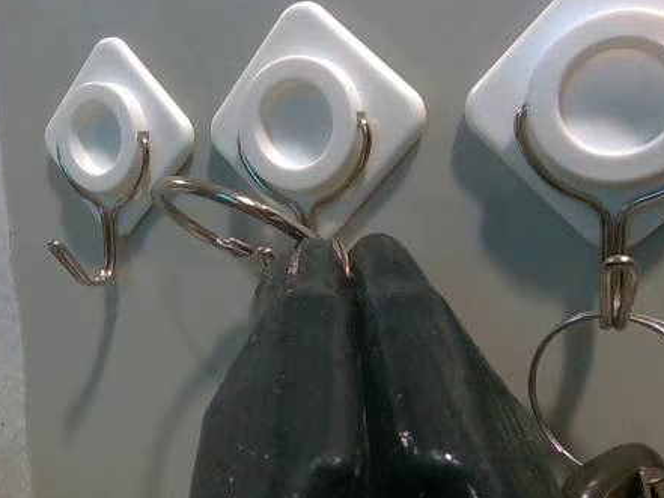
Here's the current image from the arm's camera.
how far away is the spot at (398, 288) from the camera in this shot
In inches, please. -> 3.1in.
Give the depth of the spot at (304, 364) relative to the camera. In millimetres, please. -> 64mm.
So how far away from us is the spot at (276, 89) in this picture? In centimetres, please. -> 12.5cm.
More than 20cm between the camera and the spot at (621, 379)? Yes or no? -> No.
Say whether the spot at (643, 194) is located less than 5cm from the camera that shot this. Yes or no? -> No.
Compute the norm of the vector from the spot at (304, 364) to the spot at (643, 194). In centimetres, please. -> 6.5cm.
